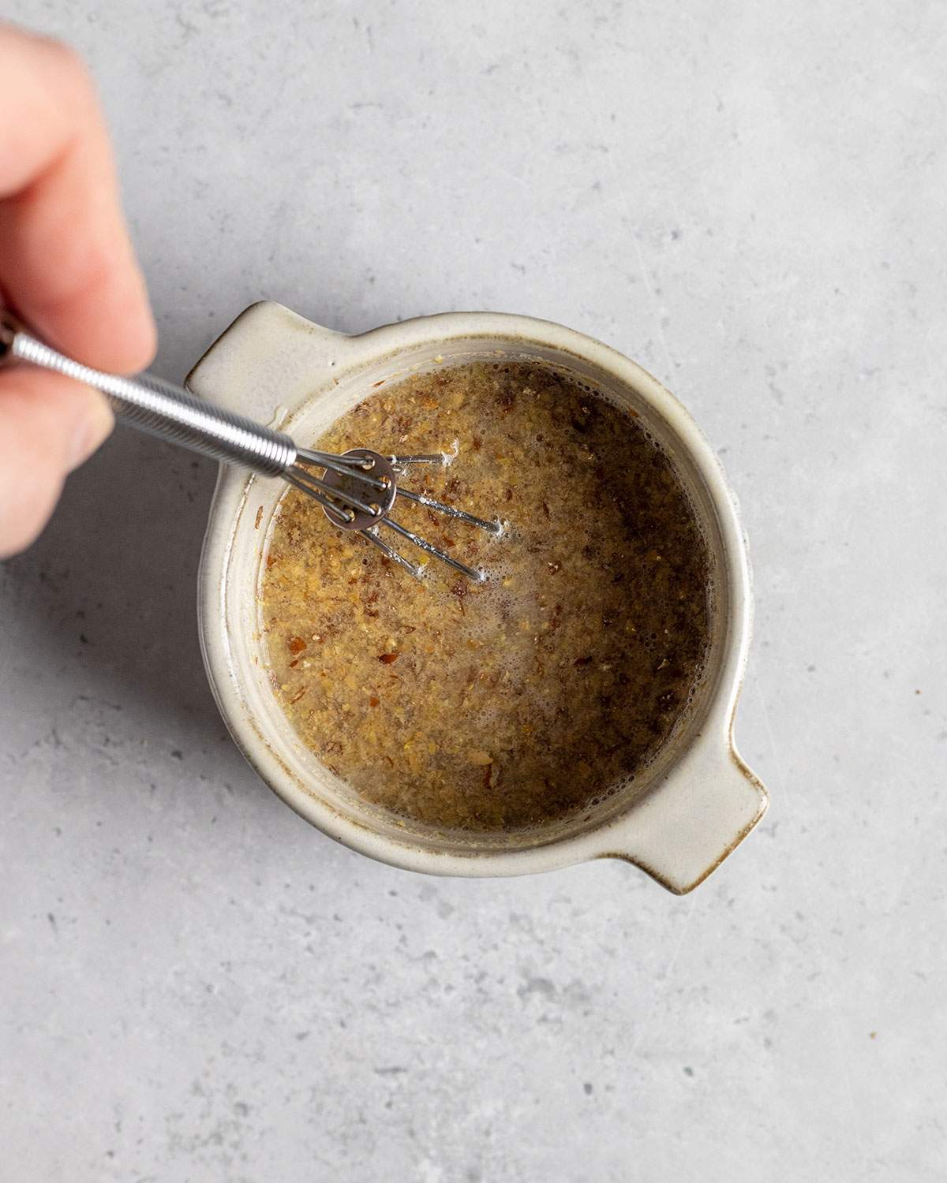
The small white bowl seen at x=230, y=577 is how far from the camera?
[A] 40.8 cm [B] 27.9 cm
=> [B]
The bowl handle seen at x=267, y=362 and the brown liquid mixture seen at x=503, y=640: distance?
[A] 13.1 cm [B] 6.6 cm
=> [B]
How far back from the lens is the bowl handle seen at x=267, y=362?
[A] 27.4 cm [B] 57.9 cm
=> [A]
What is the distance between the camera and the brown liquid mixture seen at x=503, y=640?
[A] 16.2 cm [B] 55.3 cm [C] 30.0 cm
=> [C]
What's the range from the camera to the whisk head seen at x=376, y=497?
[A] 29.1 cm [B] 63.9 cm [C] 140.1 cm
=> [A]
Please tell me the depth of point x=582, y=134 as seen from the camera.
[A] 31.2 cm [B] 49.1 cm
=> [A]
I'd like the distance from the camera to point x=406, y=519.
[A] 19.8 cm [B] 29.8 cm
=> [B]
Checking: how far is point x=536, y=50 from my camera right now?
[A] 31.3 cm [B] 60.3 cm [C] 116.4 cm
=> [A]
